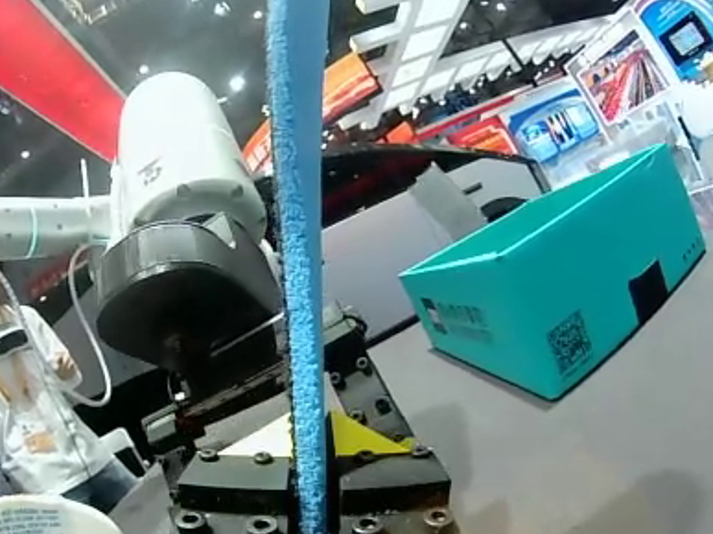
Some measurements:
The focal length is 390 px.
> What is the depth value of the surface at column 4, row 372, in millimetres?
~872 mm
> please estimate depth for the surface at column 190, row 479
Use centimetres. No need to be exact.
~7 cm
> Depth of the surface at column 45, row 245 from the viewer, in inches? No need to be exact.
~19 in
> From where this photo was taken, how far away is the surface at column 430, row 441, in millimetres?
~352 mm
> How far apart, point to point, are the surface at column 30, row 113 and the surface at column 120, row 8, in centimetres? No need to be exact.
~199 cm
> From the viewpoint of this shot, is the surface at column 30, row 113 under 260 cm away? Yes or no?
no
